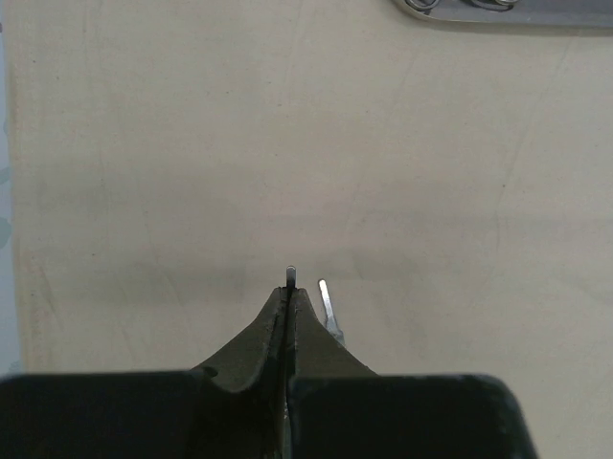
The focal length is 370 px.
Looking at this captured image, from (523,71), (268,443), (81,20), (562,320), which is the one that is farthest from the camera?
(562,320)

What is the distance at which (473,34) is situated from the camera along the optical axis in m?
0.20

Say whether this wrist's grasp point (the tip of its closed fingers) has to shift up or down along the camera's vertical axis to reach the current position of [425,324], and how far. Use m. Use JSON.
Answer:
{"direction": "down", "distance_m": 0.030}

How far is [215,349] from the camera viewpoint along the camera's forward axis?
0.21 m

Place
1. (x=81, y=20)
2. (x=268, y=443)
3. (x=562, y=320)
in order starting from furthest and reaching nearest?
(x=562, y=320), (x=81, y=20), (x=268, y=443)

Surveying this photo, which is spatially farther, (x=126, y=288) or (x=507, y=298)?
(x=507, y=298)

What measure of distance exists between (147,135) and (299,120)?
78 millimetres

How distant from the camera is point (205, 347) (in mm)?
210

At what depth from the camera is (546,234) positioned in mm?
218

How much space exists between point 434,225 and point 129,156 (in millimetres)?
168

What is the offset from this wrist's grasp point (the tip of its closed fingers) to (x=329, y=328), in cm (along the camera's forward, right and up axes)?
(6.6, 1.8, -3.1)

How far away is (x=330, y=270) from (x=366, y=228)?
0.03m

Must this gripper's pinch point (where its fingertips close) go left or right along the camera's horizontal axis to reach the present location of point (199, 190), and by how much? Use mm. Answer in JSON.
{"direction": "left", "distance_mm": 51}

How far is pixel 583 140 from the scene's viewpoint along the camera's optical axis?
211 mm

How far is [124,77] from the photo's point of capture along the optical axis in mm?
184

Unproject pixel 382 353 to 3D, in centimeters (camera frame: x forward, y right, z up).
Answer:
(21.9, 4.1, -7.1)

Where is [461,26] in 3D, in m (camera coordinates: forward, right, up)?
(0.195, 0.078, 0.109)

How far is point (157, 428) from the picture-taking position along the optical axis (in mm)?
31

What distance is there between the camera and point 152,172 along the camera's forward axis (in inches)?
7.60

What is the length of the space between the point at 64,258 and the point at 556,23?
0.957 ft

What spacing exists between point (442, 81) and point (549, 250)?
0.12 m

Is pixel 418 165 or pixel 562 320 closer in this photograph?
pixel 418 165

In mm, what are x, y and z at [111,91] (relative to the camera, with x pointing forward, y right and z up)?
(185, -101, 71)

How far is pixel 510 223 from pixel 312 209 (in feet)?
0.38

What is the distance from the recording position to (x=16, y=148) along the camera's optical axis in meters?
0.18

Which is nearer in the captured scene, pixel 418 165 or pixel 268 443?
pixel 268 443

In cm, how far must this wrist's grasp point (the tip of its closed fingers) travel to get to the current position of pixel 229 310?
7.3
